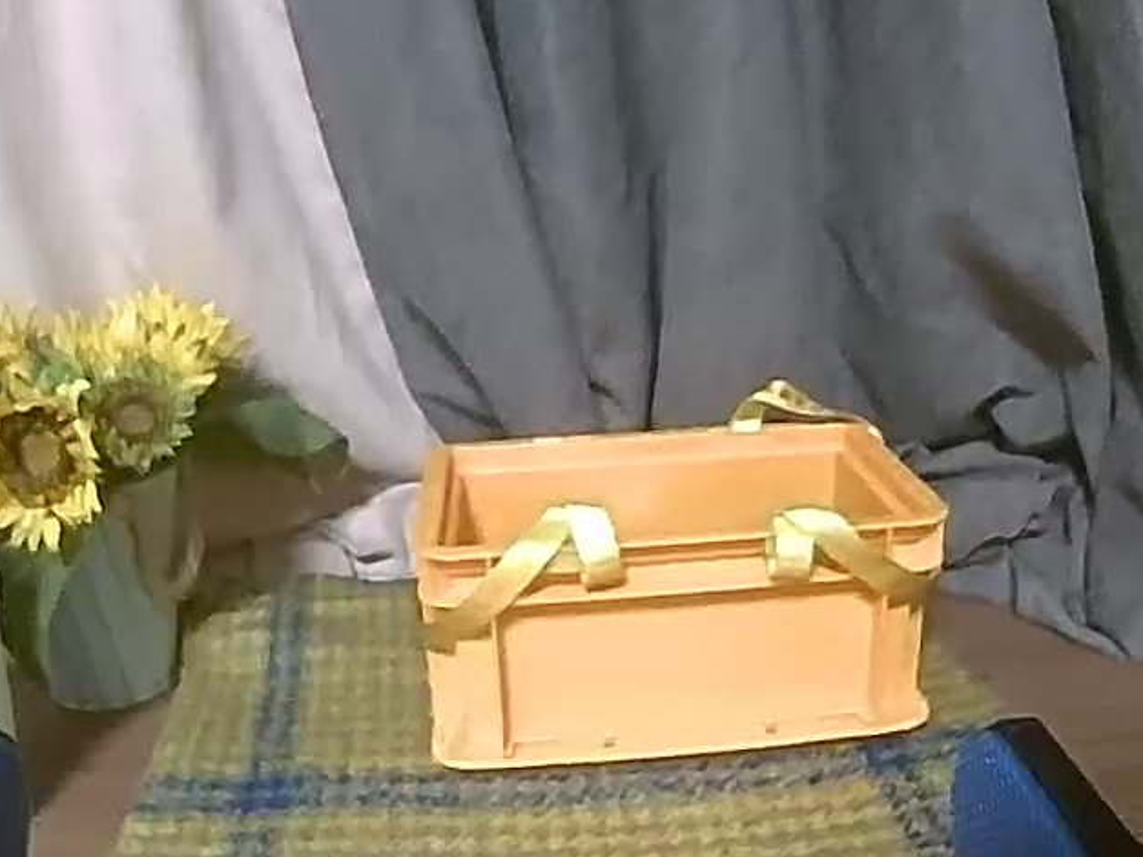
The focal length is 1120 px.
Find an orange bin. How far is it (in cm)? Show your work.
Pixel: (710, 586)
Endpoints: (421, 598), (942, 552)
Apparent span = √((942 - 421)² + (598 - 552)²) = 523 px
Real span ≈ 28.3 cm
Depth = focal length · real span / apparent span = 1120 · 28.3 / 523 = 60.6 cm
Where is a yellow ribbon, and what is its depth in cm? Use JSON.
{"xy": [578, 529], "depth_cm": 56.6}
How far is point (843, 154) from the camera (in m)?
0.753
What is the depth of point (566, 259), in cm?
77.6
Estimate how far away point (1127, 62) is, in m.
0.573
